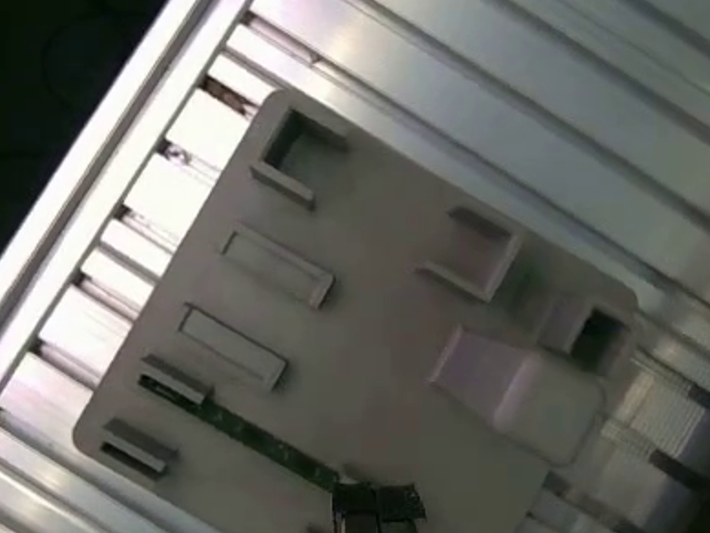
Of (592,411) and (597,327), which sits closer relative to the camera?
(592,411)

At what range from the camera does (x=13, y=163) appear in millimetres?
1168

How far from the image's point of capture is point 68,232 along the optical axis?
36.5 cm

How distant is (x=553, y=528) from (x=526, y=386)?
18.3 cm

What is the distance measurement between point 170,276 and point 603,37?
0.257 meters

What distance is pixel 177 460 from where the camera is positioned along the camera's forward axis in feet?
1.173

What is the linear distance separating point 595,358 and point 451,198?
10.4cm

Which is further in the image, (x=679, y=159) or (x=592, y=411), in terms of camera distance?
(x=679, y=159)

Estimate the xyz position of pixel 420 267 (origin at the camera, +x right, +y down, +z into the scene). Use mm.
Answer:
(32, 0, 354)

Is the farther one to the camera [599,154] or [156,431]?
[599,154]

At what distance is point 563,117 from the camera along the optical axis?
37.9cm

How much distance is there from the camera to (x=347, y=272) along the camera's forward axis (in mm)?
363

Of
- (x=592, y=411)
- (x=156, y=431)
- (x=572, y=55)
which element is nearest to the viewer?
(x=592, y=411)

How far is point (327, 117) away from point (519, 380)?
15.4 cm

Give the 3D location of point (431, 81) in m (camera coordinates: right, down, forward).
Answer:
(0.040, -0.097, 0.374)

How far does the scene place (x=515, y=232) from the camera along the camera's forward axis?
1.088ft

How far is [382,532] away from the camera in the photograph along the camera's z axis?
5.48 inches

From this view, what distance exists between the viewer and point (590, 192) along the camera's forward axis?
0.379 meters

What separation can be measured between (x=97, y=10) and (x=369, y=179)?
3.283 feet

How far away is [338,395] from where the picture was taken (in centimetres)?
36.2

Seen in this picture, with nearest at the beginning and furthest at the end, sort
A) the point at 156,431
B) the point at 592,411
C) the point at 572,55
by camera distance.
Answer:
1. the point at 592,411
2. the point at 156,431
3. the point at 572,55

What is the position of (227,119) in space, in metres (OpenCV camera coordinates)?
(-0.066, -0.075, 0.366)

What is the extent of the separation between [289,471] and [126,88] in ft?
0.689
